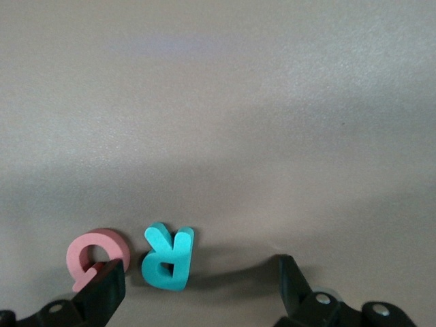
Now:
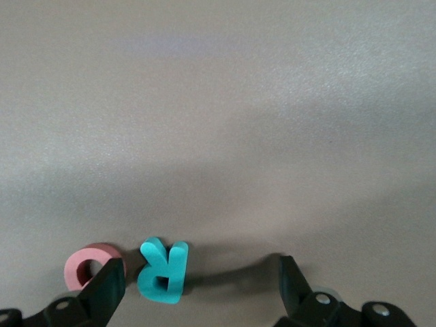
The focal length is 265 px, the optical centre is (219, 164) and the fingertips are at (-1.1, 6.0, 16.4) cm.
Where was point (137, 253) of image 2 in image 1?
[142, 238]
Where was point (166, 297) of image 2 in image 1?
[171, 284]
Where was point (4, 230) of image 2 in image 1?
[5, 215]
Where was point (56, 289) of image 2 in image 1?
[58, 275]
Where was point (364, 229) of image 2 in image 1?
[370, 227]
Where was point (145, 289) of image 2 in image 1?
[149, 275]
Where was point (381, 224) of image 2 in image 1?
[387, 222]
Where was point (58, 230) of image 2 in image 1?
[60, 215]
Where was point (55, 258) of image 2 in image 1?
[57, 243]
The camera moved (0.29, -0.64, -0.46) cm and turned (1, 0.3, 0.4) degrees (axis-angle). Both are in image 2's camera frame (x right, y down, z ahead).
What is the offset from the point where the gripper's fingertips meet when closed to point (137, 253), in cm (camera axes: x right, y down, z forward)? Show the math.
In image 1: (142, 238)
Lens distortion: small
Corrected for the turn = (142, 238) rotated by (-1, -0.3, -0.4) degrees = (141, 244)
Disparity in y = 244 - 253 = -9 px, too small to triangulate
Estimated depth ≈ 15.4 cm
Right of the camera = (x - centre x) * depth / focal length = (137 - 219) * 15.4 / 265 = -4.8 cm
Down from the camera = (y - centre y) * depth / focal length = (253 - 164) * 15.4 / 265 = 5.2 cm
Offset = (right, down, depth) - fingertips = (-4.8, 5.2, 15.4) - (-1.1, 6.0, 16.4) = (-3.7, -0.8, -1.0) cm
Would the fingertips close on that exact spot? maybe
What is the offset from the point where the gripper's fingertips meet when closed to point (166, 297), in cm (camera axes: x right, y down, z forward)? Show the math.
In image 1: (171, 284)
Lens distortion: small
Corrected for the turn = (171, 284) rotated by (-1, -0.3, -0.4) degrees = (170, 290)
Disparity in y = 290 - 297 = -7 px, too small to triangulate
Estimated depth ≈ 14.6 cm
Right of the camera = (x - centre x) * depth / focal length = (166 - 219) * 14.6 / 265 = -2.9 cm
Down from the camera = (y - centre y) * depth / focal length = (297 - 164) * 14.6 / 265 = 7.3 cm
Offset = (right, down, depth) - fingertips = (-2.9, 7.3, 14.6) - (-1.1, 6.0, 16.4) = (-1.8, 1.3, -1.8) cm
Would the fingertips close on that exact spot? maybe
